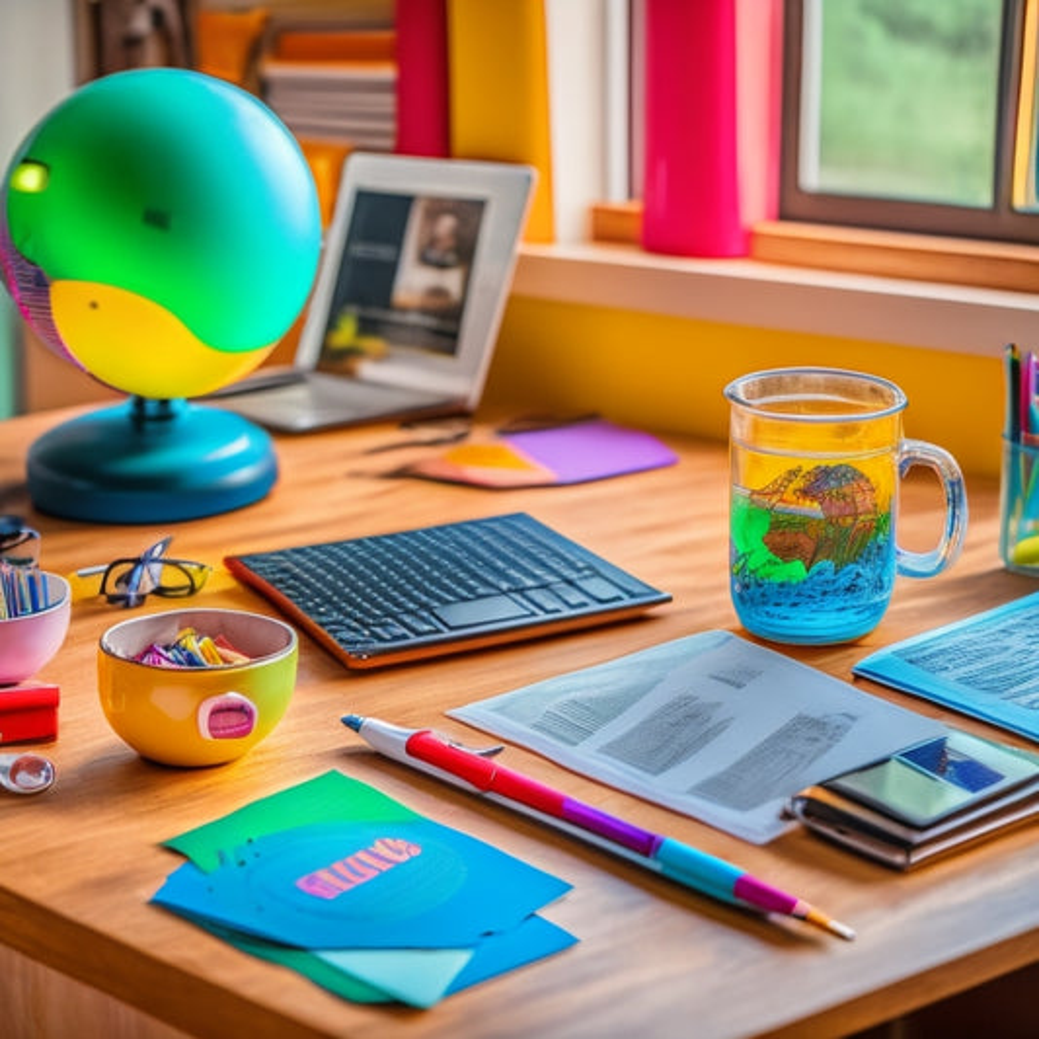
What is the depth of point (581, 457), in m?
1.617
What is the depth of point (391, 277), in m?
1.799
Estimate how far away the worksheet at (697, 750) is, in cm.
100.0
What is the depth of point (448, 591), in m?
1.217
